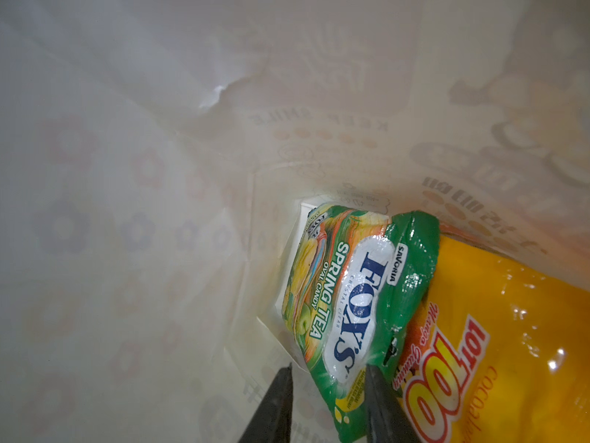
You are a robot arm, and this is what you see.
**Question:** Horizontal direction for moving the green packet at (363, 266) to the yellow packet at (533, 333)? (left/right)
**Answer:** Right.

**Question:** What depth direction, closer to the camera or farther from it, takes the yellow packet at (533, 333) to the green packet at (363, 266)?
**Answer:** Farther.

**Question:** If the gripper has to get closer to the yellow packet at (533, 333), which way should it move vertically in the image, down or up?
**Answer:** Up.

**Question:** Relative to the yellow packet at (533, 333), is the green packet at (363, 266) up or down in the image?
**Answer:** Up.

